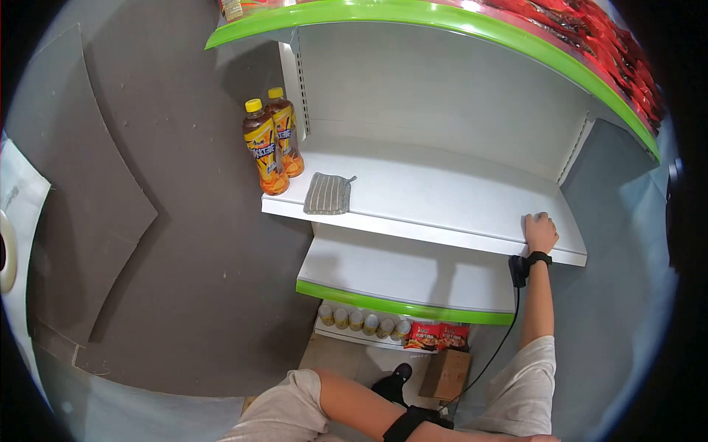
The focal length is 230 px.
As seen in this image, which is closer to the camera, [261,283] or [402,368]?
[261,283]

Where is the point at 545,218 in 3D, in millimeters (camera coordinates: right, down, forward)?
(495, 5, 371)

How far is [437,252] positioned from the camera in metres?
0.886

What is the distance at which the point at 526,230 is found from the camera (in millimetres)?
380

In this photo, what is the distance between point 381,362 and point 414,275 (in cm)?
78.0

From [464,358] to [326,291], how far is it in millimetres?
904

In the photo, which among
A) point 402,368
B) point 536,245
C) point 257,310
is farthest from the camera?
point 402,368

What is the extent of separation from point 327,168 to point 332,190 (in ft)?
0.341

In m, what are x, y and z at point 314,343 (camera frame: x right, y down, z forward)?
(-0.151, 0.813, 1.280)

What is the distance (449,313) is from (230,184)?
81.9cm

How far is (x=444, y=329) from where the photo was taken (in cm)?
111.9

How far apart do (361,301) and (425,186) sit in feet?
1.609

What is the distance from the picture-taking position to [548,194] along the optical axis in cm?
44.3

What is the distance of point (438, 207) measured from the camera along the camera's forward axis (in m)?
0.455

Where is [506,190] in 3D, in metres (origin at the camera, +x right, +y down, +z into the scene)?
(0.435, -0.068, 0.467)

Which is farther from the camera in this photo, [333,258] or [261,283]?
[333,258]

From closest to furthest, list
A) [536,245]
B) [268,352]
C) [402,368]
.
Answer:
[536,245]
[268,352]
[402,368]

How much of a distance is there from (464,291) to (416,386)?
0.856 m

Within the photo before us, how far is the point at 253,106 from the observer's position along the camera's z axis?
1.180ft

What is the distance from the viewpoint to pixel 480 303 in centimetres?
71.4

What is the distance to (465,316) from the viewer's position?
71.0 centimetres

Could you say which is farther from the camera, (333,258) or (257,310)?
(333,258)

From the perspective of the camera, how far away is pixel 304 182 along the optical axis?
52.0cm
